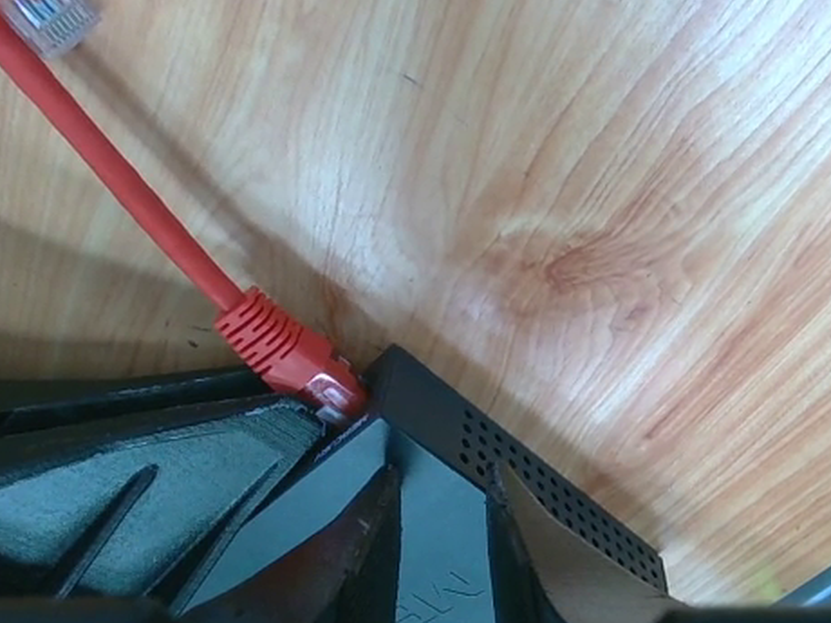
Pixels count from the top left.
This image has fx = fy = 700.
Sanity check: how long is the red plug at column 295, row 358 really?

around 3 centimeters

